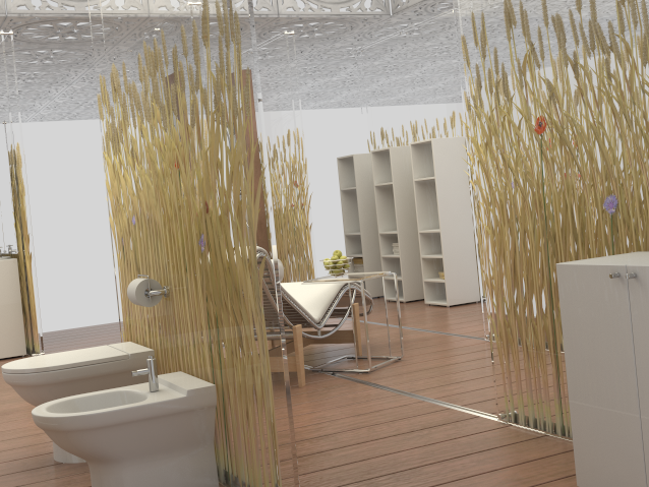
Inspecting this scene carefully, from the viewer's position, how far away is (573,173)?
330 centimetres

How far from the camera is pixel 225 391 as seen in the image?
3.16m

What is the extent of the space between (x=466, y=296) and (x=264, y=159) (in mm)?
5386

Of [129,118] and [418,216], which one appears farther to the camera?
[418,216]

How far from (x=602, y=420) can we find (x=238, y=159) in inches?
54.0

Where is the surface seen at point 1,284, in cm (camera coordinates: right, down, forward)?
(-259, 33, 716)

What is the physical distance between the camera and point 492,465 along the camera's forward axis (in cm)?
328

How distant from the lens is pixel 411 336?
6484 millimetres

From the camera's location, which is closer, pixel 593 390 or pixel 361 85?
pixel 593 390

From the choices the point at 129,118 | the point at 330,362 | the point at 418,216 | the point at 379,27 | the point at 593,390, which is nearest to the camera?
the point at 593,390

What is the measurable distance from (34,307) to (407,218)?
11.4 feet

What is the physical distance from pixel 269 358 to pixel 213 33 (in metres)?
1.08

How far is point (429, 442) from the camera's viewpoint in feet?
12.0

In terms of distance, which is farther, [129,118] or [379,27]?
[379,27]

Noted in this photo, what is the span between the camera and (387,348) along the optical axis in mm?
6051

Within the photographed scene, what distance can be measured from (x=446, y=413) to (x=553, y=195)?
1.22 meters

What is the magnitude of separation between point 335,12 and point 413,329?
11.5ft

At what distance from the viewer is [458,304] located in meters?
8.07

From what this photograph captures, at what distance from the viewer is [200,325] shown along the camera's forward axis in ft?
10.9

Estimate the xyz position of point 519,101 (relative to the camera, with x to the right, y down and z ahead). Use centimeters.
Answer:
(75, -55, 352)

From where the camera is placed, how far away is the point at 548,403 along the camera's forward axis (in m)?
3.56

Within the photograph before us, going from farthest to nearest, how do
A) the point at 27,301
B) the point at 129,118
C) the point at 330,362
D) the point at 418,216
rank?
the point at 418,216
the point at 27,301
the point at 330,362
the point at 129,118

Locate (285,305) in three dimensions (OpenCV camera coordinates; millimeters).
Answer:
(-221, 348, 5077)
